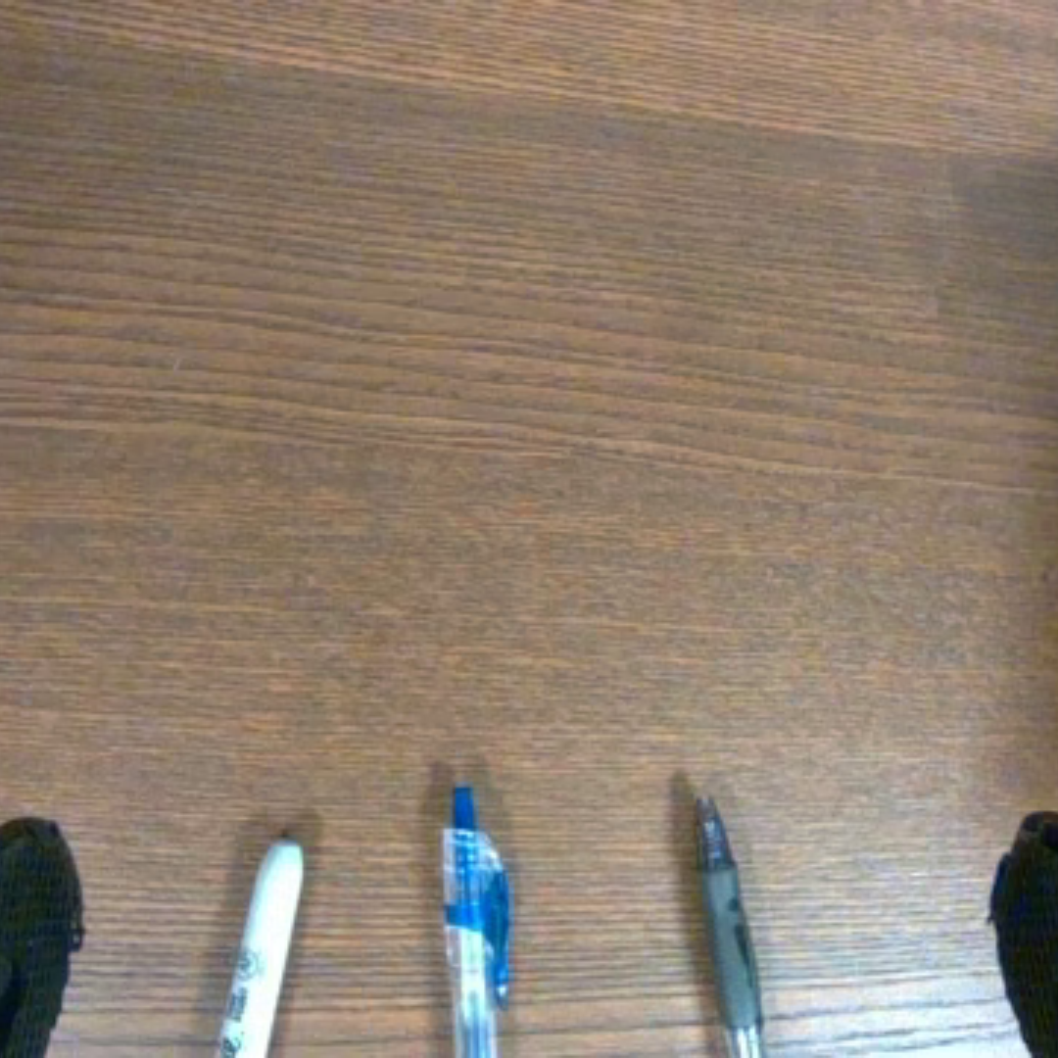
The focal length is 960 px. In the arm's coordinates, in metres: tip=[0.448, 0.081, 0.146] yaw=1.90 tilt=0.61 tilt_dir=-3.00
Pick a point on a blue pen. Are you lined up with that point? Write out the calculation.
Blue pen: at (474, 868)
Where the gripper would land if lowered straight down: (471, 745)
Gap right in the picture ≈ 0.001 m
Gap up in the picture ≈ -0.029 m
Picture right, in the arm's axes = (cos(yaw), sin(yaw)) = (cos(1.90), sin(1.90)) = (-0.323, 0.946)
Picture up, in the arm's axes = (-sin(yaw), cos(yaw)) = (-0.946, -0.323)
Move = gap right × picture right + gap up × picture up = 0.001 × (-0.323, 0.946) + (-0.029) × (-0.946, -0.323) = (0.027, 0.010) m
New position = tip + move = (0.448, 0.081) + (0.027, 0.010) = (0.475, 0.091) m
Distance to move = √(0.027² + 0.010²) = 0.029 m
Lined up (within 0.02 m)? 0.029 ≥ 0.02, so no
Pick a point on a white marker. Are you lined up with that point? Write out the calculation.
White marker: at (277, 880)
Where the gripper would land if lowered straight down: (471, 745)
Gap right in the picture ≈ -0.048 m
Gap up in the picture ≈ -0.031 m
Picture right, in the arm's axes = (cos(yaw), sin(yaw)) = (cos(1.90), sin(1.90)) = (-0.323, 0.946)
Picture up, in the arm's axes = (-sin(yaw), cos(yaw)) = (-0.946, -0.323)
Move = gap right × picture right + gap up × picture up = -0.048 × (-0.323, 0.946) + (-0.031) × (-0.946, -0.323) = (0.045, -0.035) m
New position = tip + move = (0.448, 0.081) + (0.045, -0.035) = (0.493, 0.046) m
Distance to move = √(0.045² + (-0.035)²) = 0.057 m
Lined up (within 0.02 m)? 0.057 ≥ 0.02, so no
